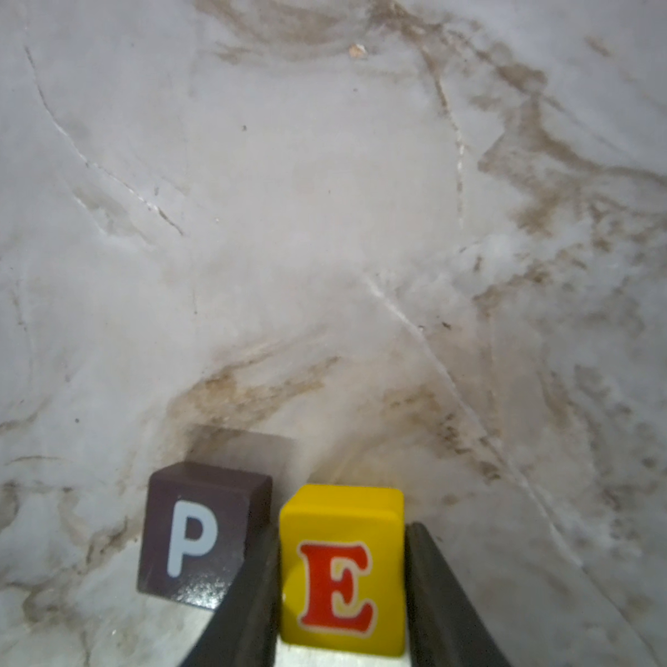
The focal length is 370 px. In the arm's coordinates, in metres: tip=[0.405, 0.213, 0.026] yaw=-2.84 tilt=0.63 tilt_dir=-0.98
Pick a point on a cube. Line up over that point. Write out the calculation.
Cube: at (205, 503)
Spot straight below the gripper: (347, 545)
Error right in the image ≈ -0.036 m
Error up in the image ≈ 0.010 m
Image right, in the arm's axes = (cos(yaw), sin(yaw)) = (cos(-2.84), sin(-2.84)) = (-0.955, -0.297)
Image up, in the arm's axes = (-sin(yaw), cos(yaw)) = (0.297, -0.955)
Move = error right × image right + error up × image up = -0.036 × (-0.955, -0.297) + 0.010 × (0.297, -0.955) = (0.037, 0.001) m
New position = tip + move = (0.405, 0.213) + (0.037, 0.001) = (0.442, 0.214) m
Distance to move = √(0.037² + 0.001²) = 0.037 m
Lined up to begin with (within 0.02 m)? 0.037 ≥ 0.02, so no
